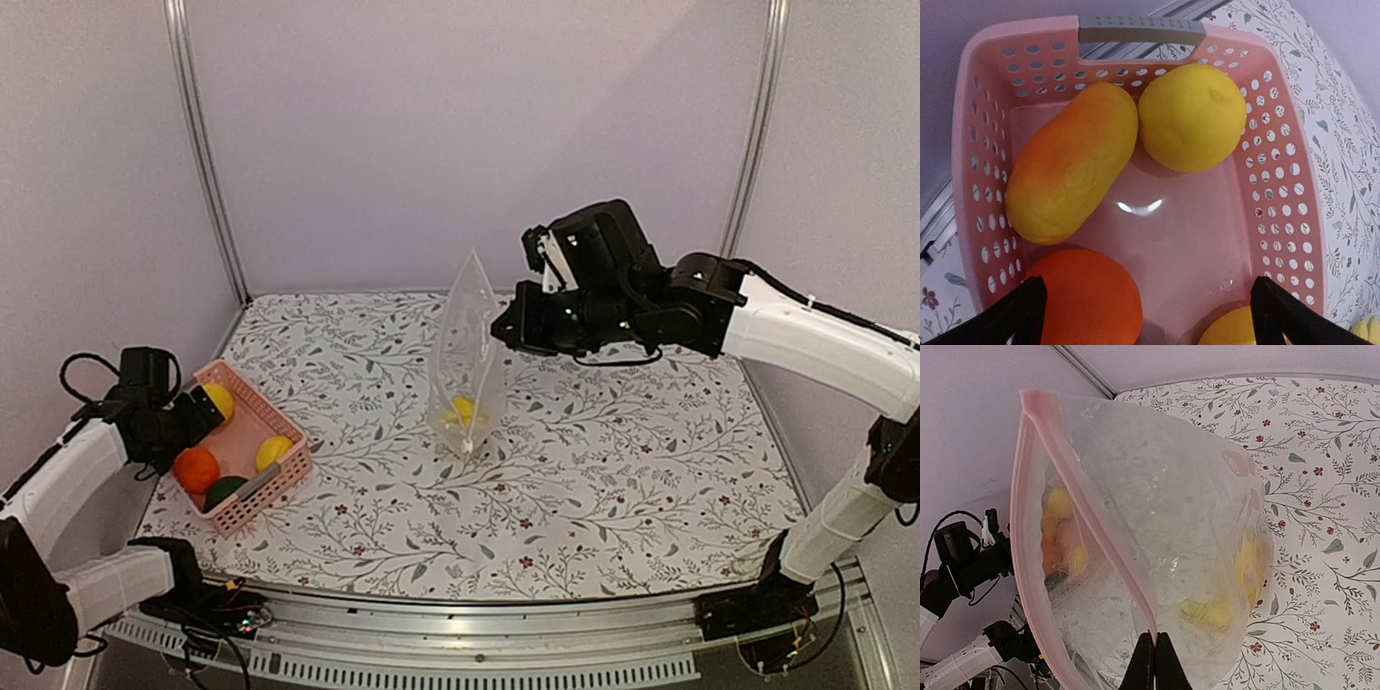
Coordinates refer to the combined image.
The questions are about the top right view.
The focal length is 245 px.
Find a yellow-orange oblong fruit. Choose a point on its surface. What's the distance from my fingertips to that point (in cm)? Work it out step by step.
Where the fingertips would meet: pixel (1148, 292), depth ≈ 9.4 cm
Yellow-orange oblong fruit: pixel (1068, 162), depth ≈ 12.5 cm
Ahead = object depth - fingertip depth = 12.5 - 9.4 = 3.1 cm
Right of the fingertips ≈ -4.3 cm
Down from the fingertips ≈ -5.6 cm
Straight-line distance = √(ahead² + right² + down²) = √(3.1² + (-4.3)² + (-5.6)²) = 7.7 cm
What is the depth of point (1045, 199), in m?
0.119
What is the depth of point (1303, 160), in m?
0.150
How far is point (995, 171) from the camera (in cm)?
12.9
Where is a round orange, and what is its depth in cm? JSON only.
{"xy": [1082, 298], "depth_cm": 10.8}
